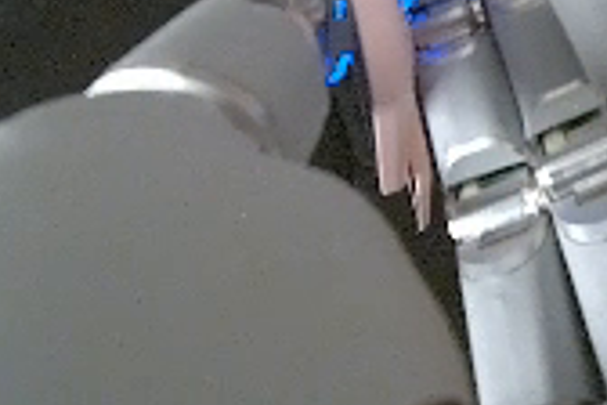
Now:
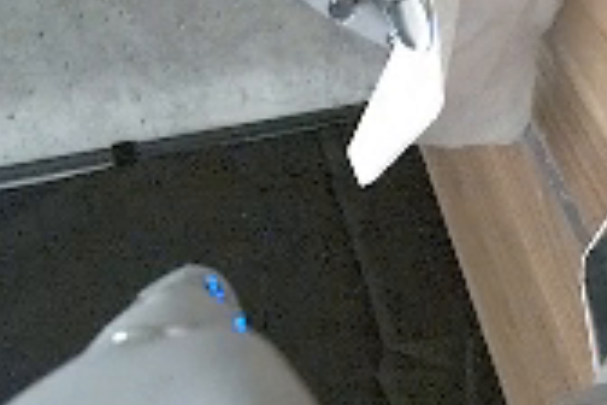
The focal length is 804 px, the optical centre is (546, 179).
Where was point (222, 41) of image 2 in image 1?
out of view
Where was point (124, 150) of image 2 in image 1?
out of view
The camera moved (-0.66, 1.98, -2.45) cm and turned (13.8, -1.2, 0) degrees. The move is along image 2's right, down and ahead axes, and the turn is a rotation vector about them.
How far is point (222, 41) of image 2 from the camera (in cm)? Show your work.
Same point in image 1: out of view, so can't triangulate
Estimated depth ≈ 95.5 cm
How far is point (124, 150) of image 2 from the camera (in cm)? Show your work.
Same point in image 1: out of view, so can't triangulate
Estimated depth ≈ 92.9 cm
